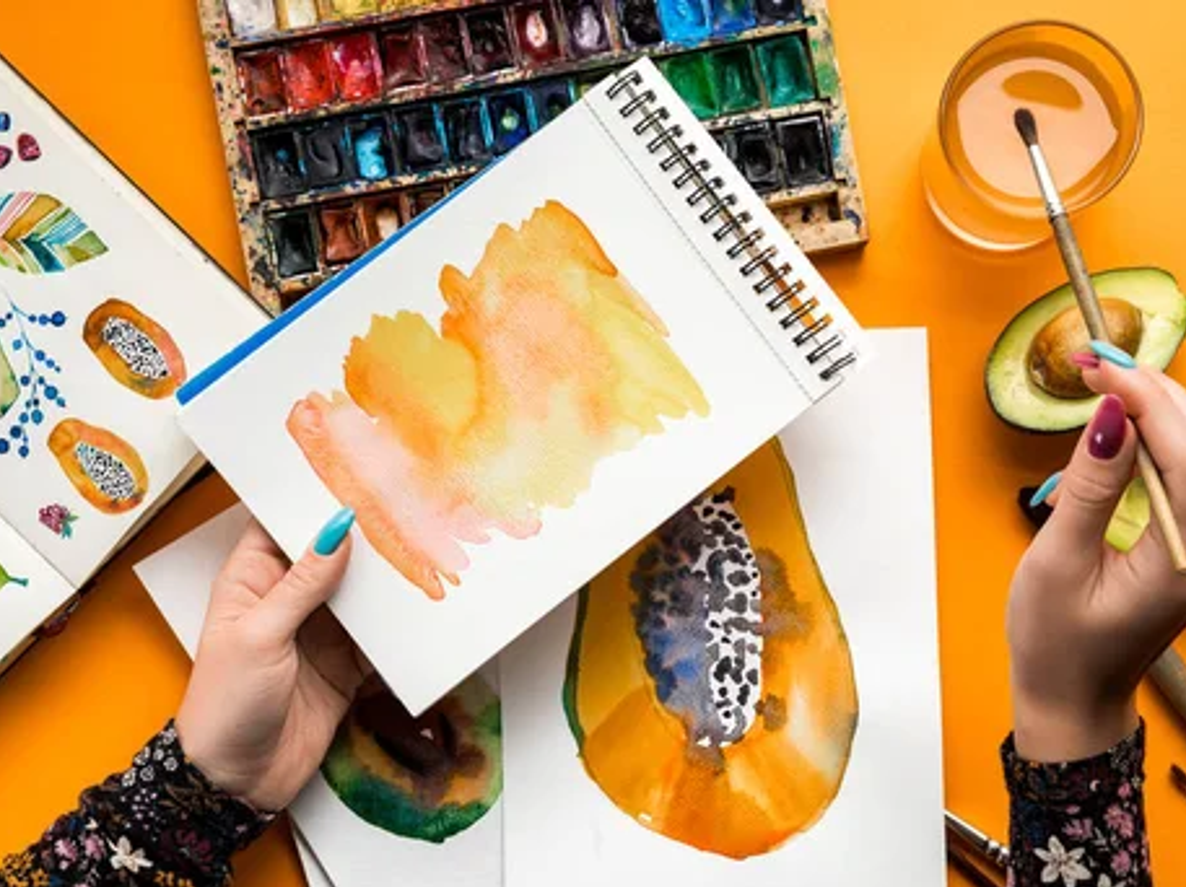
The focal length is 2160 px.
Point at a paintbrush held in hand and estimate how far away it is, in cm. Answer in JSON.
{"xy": [1096, 328], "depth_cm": 75.8}
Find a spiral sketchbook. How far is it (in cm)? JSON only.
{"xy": [528, 379], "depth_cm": 81.0}
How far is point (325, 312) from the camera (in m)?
0.81
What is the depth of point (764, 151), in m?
0.85
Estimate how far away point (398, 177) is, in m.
0.84
